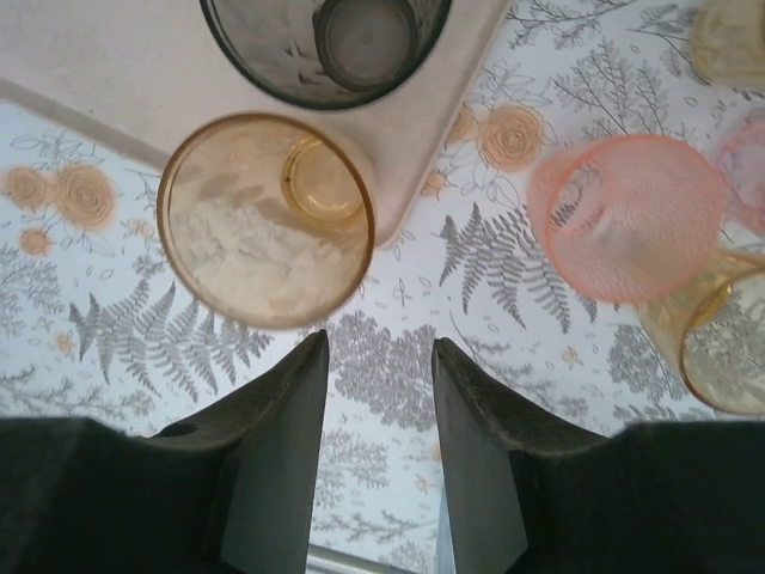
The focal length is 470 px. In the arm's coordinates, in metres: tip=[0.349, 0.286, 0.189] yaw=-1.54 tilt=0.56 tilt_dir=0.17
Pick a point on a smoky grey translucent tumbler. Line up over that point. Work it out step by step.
Smoky grey translucent tumbler: at (325, 42)
Where the gripper would land: (406, 233)
Error right in the image ≈ -0.048 m
Error up in the image ≈ 0.117 m
Image right, in the arm's axes = (cos(yaw), sin(yaw)) = (cos(-1.54), sin(-1.54)) = (0.031, -1.000)
Image up, in the arm's axes = (-sin(yaw), cos(yaw)) = (1.000, 0.031)
Move = error right × image right + error up × image up = -0.048 × (0.031, -1.000) + 0.117 × (1.000, 0.031) = (0.116, 0.052) m
New position = tip + move = (0.349, 0.286) + (0.116, 0.052) = (0.465, 0.338) m
Length of the move = √(0.116² + 0.052²) = 0.127 m
Lined up before the move (within 0.02 m)? 0.127 ≥ 0.02, so no
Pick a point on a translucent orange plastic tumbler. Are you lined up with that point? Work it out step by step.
Translucent orange plastic tumbler: at (265, 219)
Where the gripper would land: (406, 233)
Error right in the image ≈ -0.049 m
Error up in the image ≈ 0.032 m
Image right, in the arm's axes = (cos(yaw), sin(yaw)) = (cos(-1.54), sin(-1.54)) = (0.031, -1.000)
Image up, in the arm's axes = (-sin(yaw), cos(yaw)) = (1.000, 0.031)
Move = error right × image right + error up × image up = -0.049 × (0.031, -1.000) + 0.032 × (1.000, 0.031) = (0.030, 0.050) m
New position = tip + move = (0.349, 0.286) + (0.030, 0.050) = (0.379, 0.336) m
Length of the move = √(0.030² + 0.050²) = 0.058 m
Lined up (within 0.02 m)? 0.058 ≥ 0.02, so no
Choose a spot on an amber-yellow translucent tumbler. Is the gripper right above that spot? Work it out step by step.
Amber-yellow translucent tumbler: at (723, 341)
Where the gripper would land: (406, 233)
Error right in the image ≈ 0.224 m
Error up in the image ≈ -0.072 m
Image right, in the arm's axes = (cos(yaw), sin(yaw)) = (cos(-1.54), sin(-1.54)) = (0.031, -1.000)
Image up, in the arm's axes = (-sin(yaw), cos(yaw)) = (1.000, 0.031)
Move = error right × image right + error up × image up = 0.224 × (0.031, -1.000) + (-0.072) × (1.000, 0.031) = (-0.065, -0.226) m
New position = tip + move = (0.349, 0.286) + (-0.065, -0.226) = (0.284, 0.060) m
Length of the move = √((-0.065)² + (-0.226)²) = 0.235 m
Lined up (within 0.02 m)? 0.235 ≥ 0.02, so no
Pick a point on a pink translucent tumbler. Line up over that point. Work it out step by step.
Pink translucent tumbler: at (628, 215)
Where the gripper would land: (406, 233)
Error right in the image ≈ 0.103 m
Error up in the image ≈ 0.031 m
Image right, in the arm's axes = (cos(yaw), sin(yaw)) = (cos(-1.54), sin(-1.54)) = (0.031, -1.000)
Image up, in the arm's axes = (-sin(yaw), cos(yaw)) = (1.000, 0.031)
Move = error right × image right + error up × image up = 0.103 × (0.031, -1.000) + 0.031 × (1.000, 0.031) = (0.034, -0.102) m
New position = tip + move = (0.349, 0.286) + (0.034, -0.102) = (0.383, 0.184) m
Length of the move = √(0.034² + (-0.102)²) = 0.108 m
Lined up before the move (within 0.02 m)? 0.108 ≥ 0.02, so no
